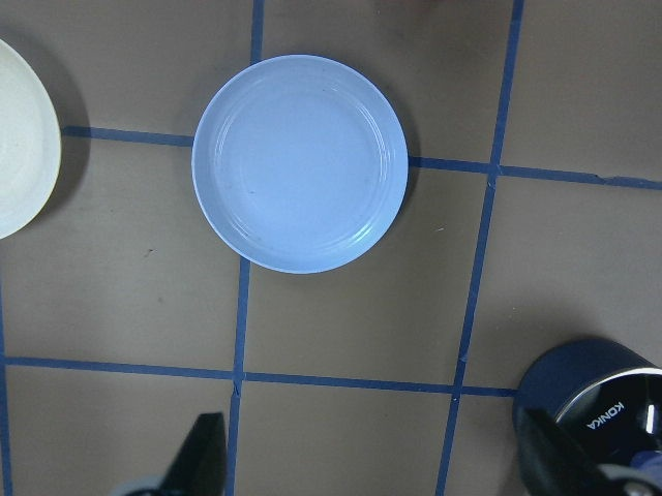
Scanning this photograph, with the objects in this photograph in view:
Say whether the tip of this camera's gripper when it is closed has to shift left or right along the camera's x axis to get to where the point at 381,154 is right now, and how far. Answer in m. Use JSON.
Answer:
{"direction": "right", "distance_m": 0.035}

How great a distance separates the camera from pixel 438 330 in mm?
517

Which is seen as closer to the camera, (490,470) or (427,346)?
(427,346)

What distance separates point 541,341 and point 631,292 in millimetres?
109

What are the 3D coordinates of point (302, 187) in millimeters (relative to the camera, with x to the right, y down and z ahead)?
(-30, -60, 474)

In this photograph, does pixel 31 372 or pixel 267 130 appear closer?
pixel 267 130

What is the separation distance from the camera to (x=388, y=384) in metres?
0.53

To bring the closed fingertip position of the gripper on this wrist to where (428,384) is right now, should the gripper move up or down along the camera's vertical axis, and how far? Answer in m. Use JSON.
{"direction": "down", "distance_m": 0.094}

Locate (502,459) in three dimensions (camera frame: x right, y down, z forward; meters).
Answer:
(0.195, 0.244, 0.555)

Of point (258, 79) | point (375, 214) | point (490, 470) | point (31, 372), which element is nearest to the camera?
point (258, 79)

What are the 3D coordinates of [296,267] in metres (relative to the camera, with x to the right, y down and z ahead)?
(-0.037, 0.019, 0.478)

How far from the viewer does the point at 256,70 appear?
43.5 cm

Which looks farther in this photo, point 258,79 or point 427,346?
point 427,346

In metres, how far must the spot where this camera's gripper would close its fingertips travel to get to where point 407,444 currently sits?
0.43

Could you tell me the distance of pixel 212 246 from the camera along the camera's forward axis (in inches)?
19.21

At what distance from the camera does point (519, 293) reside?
51.3 cm

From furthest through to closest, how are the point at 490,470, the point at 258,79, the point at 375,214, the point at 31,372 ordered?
1. the point at 490,470
2. the point at 31,372
3. the point at 375,214
4. the point at 258,79

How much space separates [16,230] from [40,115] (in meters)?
0.11

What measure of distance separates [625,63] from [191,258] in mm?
469

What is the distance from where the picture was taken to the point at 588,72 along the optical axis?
1.530 feet

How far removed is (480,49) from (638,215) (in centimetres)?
24.0

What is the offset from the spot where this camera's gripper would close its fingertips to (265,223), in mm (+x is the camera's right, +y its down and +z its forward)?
(-79, -82, 318)

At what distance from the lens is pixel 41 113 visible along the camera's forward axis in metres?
0.44

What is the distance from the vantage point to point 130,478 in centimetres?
54.1

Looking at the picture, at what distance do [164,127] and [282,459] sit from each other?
1.243ft

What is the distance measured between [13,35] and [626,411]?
0.67 meters

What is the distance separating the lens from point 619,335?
0.53m
